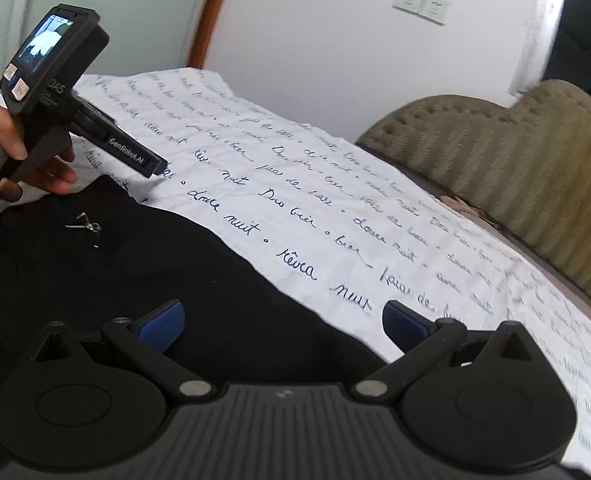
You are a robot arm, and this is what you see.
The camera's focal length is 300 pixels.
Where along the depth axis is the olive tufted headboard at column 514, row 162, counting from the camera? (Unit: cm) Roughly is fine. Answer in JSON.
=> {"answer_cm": 71}
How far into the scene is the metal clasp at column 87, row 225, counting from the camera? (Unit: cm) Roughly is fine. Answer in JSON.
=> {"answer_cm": 21}
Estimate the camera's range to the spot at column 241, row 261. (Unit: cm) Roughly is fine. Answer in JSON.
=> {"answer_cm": 24}
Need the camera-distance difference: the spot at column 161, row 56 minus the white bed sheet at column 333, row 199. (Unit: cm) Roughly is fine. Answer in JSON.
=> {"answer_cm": 58}
